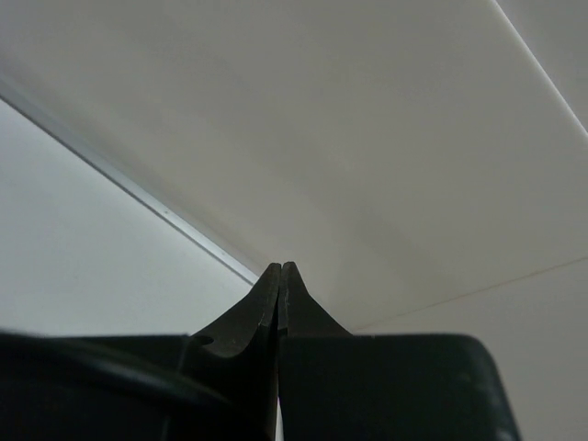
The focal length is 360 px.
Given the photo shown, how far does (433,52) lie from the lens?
0.38 meters

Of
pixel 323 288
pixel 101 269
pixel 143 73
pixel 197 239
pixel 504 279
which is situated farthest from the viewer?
pixel 323 288

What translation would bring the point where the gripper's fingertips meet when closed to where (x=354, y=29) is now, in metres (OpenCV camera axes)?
(0.067, -0.225, 0.235)

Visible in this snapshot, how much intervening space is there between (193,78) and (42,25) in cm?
22.0

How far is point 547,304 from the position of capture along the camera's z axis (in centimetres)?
51.4

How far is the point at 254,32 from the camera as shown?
415 millimetres

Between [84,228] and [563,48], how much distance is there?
633mm

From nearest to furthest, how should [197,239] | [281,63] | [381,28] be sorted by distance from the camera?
[381,28] < [281,63] < [197,239]

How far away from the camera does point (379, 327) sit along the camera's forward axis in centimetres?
74.2

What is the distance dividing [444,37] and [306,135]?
19.7 centimetres

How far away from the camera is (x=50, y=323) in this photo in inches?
18.26

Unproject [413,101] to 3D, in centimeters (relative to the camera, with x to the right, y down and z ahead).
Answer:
(13.7, -14.1, 41.8)

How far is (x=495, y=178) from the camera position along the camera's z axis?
1.494 feet

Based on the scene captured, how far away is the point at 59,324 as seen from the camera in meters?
0.47

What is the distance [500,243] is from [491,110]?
0.21m

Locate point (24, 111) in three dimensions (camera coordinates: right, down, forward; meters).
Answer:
(-0.423, -0.174, 0.559)

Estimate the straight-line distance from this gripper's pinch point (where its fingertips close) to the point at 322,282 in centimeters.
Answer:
56.6

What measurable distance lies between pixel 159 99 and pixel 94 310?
31.2 cm

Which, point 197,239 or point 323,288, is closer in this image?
point 197,239

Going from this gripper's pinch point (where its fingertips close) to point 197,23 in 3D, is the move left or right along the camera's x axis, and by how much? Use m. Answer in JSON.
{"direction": "left", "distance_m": 0.111}

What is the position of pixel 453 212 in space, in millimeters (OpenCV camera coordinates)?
(222, -15, 511)

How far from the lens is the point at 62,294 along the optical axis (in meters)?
0.49

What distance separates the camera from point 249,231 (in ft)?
2.17

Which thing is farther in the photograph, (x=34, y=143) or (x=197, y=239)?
(x=197, y=239)

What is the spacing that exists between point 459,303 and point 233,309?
623mm

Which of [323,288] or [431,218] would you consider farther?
[323,288]

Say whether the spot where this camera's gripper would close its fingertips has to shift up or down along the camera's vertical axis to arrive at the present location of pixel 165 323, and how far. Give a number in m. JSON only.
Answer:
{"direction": "down", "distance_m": 0.137}
